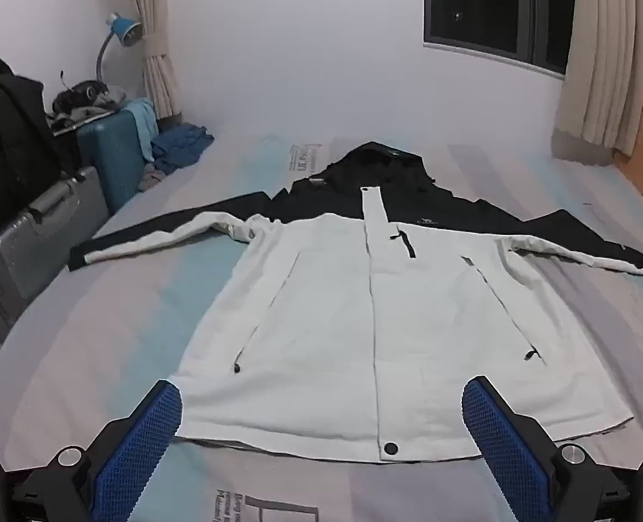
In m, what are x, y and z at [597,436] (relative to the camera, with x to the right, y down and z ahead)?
(0.353, 0.212, 0.297)

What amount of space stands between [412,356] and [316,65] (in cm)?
113.7

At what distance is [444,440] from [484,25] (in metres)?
1.486

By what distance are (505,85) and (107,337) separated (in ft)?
5.033

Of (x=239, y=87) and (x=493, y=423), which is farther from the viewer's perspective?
(x=239, y=87)

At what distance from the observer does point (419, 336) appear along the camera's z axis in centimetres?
45.0

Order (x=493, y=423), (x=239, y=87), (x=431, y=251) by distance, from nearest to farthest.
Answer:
(x=493, y=423) < (x=431, y=251) < (x=239, y=87)

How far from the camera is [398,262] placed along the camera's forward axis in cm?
61.0

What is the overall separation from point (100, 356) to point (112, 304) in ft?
0.408

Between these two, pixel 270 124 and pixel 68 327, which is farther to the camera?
pixel 270 124

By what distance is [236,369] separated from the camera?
39.5 centimetres

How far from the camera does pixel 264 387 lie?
14.58 inches

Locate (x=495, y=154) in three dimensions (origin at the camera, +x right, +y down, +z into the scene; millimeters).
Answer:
(681, -432, 1218)

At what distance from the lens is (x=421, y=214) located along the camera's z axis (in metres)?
0.800

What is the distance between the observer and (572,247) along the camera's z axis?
0.694 metres

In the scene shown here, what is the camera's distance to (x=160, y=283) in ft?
1.879

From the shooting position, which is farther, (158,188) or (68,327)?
(158,188)

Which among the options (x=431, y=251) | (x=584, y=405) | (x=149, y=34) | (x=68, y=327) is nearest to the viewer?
(x=584, y=405)

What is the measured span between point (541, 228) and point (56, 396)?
1.012 meters

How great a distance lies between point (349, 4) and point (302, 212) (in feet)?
2.901

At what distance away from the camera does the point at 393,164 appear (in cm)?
103.5

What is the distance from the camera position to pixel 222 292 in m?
0.522

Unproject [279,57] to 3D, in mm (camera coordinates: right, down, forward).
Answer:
(-153, -761, 1144)
